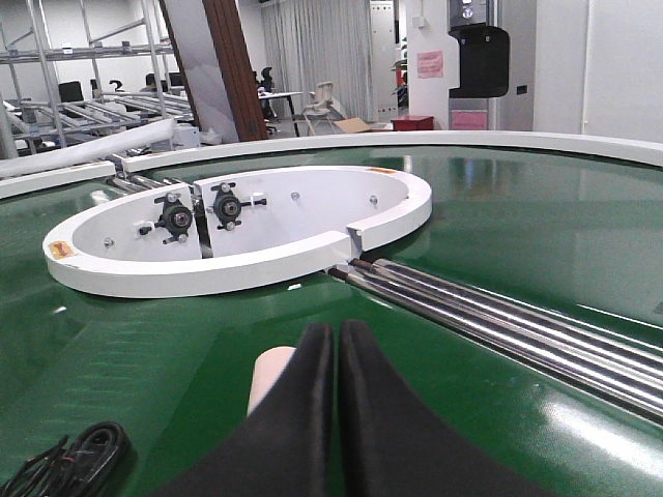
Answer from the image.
What is the Euclidean distance between the spot at (57, 465) and the spot at (476, 268)? I need it in inches. No need to be exact. -> 19
I'd like to know which is nearer the camera: the spot at (57, 465) or the spot at (286, 412). -> spot at (286, 412)
Depth to the spot at (136, 399), please. I need it in inches. No need to be exact. -> 17
For this image, determine the depth of the spot at (476, 268). I need it in inches. No need to be exact. -> 25
How long would a straight line from the spot at (286, 412) to the spot at (221, 361) be? I need it in inches. No need to be exact. -> 17
Please report the distance between the lens and the spot at (260, 398). I need it in inches. No need to be exact. -> 13
is the spot at (80, 418) closer than 6.8 in to the camera
Write 1 for yes and 0 for no. -> 0
Let me know the depth of the spot at (221, 361). I need it in inches. No need to be exact. -> 19
